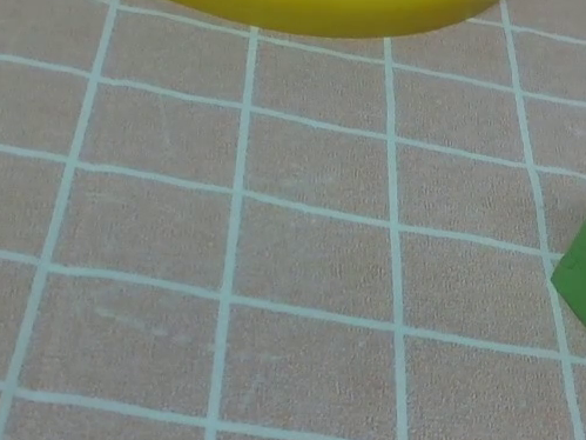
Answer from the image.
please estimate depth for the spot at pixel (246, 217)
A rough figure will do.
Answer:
29 cm.
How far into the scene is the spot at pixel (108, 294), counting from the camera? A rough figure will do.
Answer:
26 cm.
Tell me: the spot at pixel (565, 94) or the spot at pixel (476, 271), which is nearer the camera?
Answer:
The spot at pixel (476, 271).
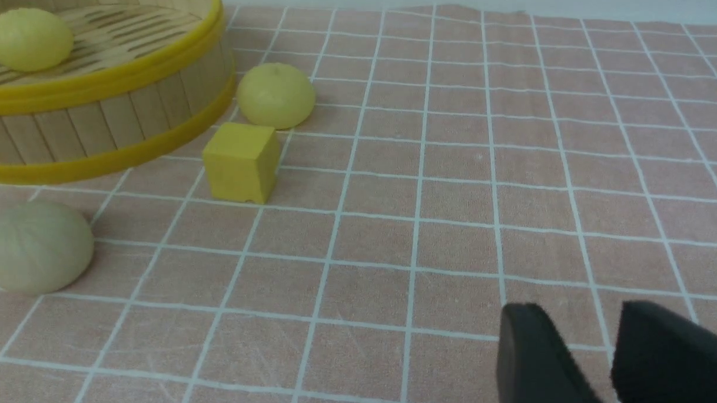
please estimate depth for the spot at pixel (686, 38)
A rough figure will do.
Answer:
49 cm.
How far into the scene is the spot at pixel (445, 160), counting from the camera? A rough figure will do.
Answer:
37 cm.
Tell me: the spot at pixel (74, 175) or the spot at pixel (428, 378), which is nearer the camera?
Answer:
The spot at pixel (428, 378).
